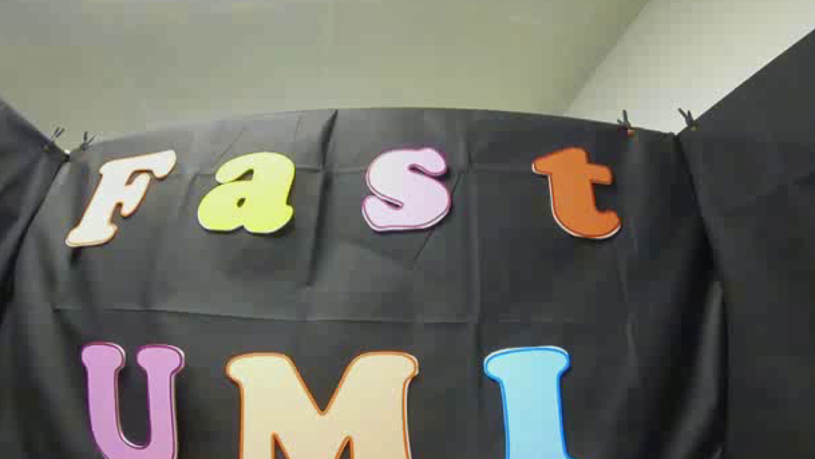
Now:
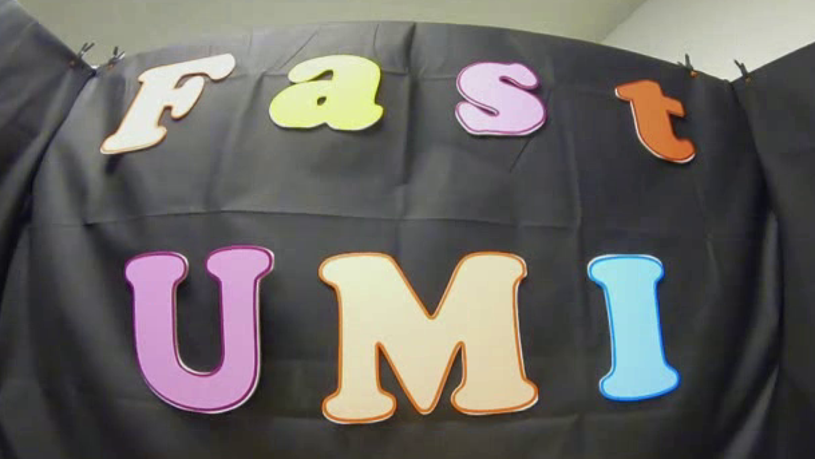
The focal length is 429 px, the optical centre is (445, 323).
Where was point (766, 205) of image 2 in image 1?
[708, 272]
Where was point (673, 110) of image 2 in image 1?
[599, 178]
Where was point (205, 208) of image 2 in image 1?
[141, 306]
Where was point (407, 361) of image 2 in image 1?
[299, 451]
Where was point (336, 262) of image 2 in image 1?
[241, 362]
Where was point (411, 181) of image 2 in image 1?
[315, 282]
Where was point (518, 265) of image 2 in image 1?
[410, 364]
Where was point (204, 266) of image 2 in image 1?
[135, 359]
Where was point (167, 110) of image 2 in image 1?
[118, 207]
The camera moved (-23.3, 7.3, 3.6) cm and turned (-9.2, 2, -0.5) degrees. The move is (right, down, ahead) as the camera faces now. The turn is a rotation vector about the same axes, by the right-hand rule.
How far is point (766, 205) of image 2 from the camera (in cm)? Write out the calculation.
In image 1: (708, 272)
Lens distortion: too large to triangulate
Estimated depth ≈ 88.1 cm
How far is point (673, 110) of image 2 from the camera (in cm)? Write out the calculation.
In image 1: (599, 178)
Lens distortion: too large to triangulate
Estimated depth ≈ 87.4 cm
